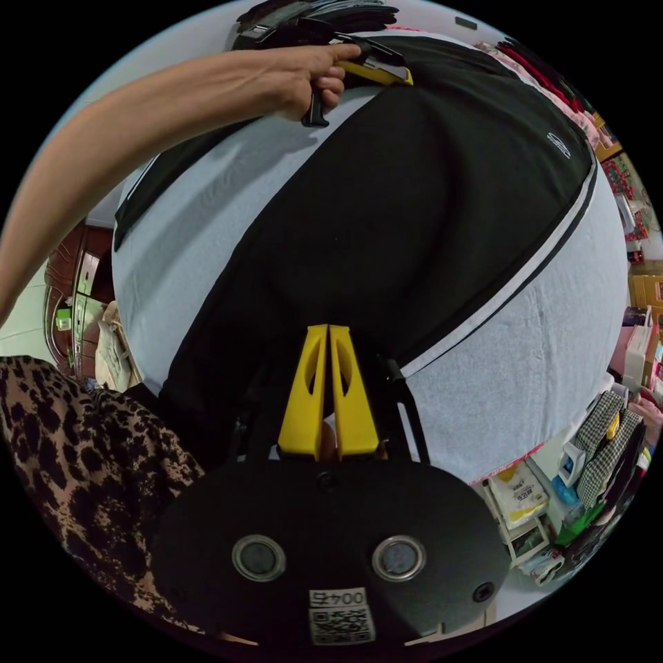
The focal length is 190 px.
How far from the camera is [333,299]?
0.160 m

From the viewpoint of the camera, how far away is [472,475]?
0.160 meters

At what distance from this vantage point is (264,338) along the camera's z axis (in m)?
0.180

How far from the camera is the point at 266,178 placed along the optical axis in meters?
0.157

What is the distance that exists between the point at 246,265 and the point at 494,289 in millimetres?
230

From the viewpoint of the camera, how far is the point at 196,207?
17.7 cm

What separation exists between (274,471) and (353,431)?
0.100 feet

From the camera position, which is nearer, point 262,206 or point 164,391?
point 262,206

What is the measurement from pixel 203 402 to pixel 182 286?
15.3cm

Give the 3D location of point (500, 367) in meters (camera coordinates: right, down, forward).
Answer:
(0.163, 0.030, 0.145)

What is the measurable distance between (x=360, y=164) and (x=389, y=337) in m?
0.162

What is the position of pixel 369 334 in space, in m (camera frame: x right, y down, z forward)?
(0.030, -0.001, 0.158)

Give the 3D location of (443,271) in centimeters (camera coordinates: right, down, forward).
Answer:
(9.0, -5.3, 13.6)

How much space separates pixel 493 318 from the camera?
141 mm

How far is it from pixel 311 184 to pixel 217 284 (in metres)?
0.141

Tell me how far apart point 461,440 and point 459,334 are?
120 mm

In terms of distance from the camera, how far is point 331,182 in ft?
0.469

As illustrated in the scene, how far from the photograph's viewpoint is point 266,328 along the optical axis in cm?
17.8

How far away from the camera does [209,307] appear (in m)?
0.190

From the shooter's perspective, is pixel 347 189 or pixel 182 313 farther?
pixel 182 313
